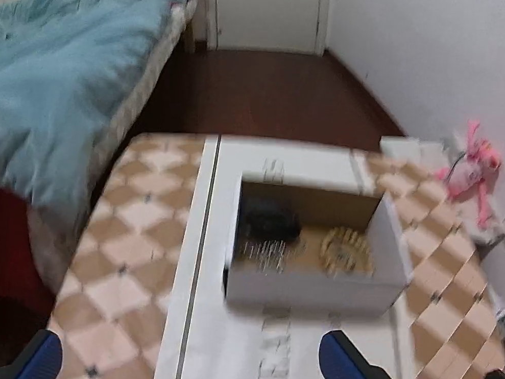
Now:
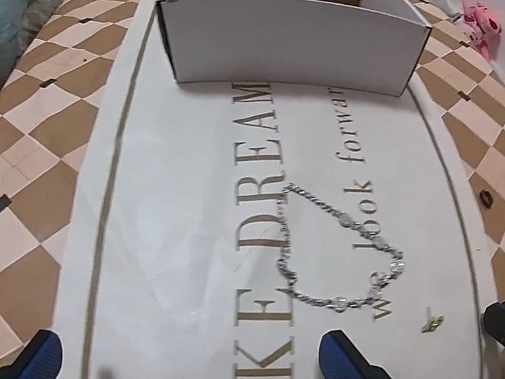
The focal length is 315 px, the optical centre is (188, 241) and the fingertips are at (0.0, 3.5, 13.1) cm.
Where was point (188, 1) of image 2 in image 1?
[247, 270]
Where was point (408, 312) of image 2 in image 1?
out of view
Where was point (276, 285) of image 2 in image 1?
out of view
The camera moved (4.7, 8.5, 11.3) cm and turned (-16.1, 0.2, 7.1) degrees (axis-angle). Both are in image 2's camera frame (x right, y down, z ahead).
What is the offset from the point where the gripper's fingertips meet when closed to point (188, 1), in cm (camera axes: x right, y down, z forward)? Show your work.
Match in image 1: (247, 270)
Lens distortion: too large to triangulate
Depth ≈ 14.6 cm
Right of the camera ≈ 0.0 cm
Down from the camera ≈ -14.2 cm
Offset = (right, down, depth) - fingertips = (0.0, -14.2, 14.6) - (0.0, 3.5, 13.1) = (0.0, -17.7, 1.5) cm
Would the fingertips close on that exact spot? no
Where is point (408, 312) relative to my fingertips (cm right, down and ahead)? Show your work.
Match in image 1: out of view, so can't triangulate
Depth ≈ 13.4 cm
Right of the camera ≈ 11.7 cm
Down from the camera ≈ 3.8 cm
Offset = (right, down, depth) - fingertips = (11.7, 3.8, 13.4) - (0.0, 3.5, 13.1) = (11.7, 0.3, 0.3) cm
Would the fingertips close on that exact spot? no
